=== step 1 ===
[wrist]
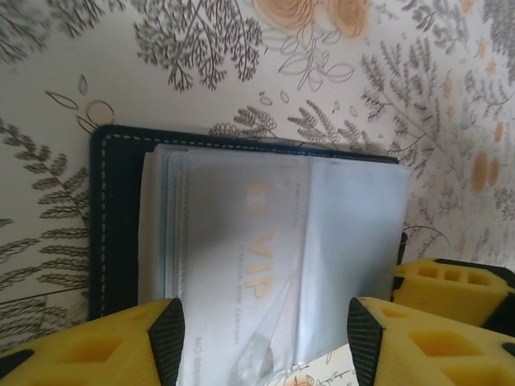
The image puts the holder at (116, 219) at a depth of 0.096 m.
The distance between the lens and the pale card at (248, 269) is 0.117 m.
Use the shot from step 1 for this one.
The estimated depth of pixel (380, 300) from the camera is 0.085 m.
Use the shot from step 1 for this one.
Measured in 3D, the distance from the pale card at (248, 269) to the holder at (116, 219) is 0.049 m.
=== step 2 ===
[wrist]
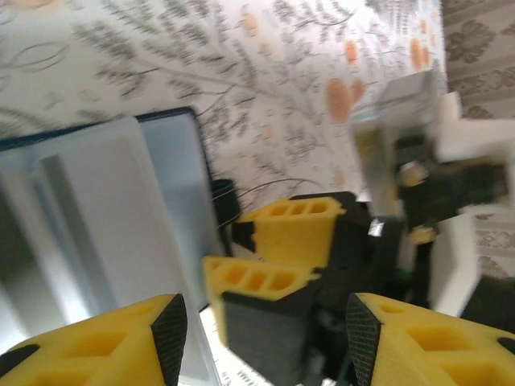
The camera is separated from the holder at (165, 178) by 0.145 m.
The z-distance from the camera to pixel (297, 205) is 0.174 m.
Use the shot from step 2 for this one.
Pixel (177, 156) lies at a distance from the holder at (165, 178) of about 0.013 m.
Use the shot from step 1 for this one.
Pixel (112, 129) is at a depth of 0.093 m.
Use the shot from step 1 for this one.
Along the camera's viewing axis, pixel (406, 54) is 0.188 m out.
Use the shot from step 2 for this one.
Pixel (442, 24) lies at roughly 0.535 m from the camera.
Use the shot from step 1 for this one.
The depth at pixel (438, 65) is 0.214 m.
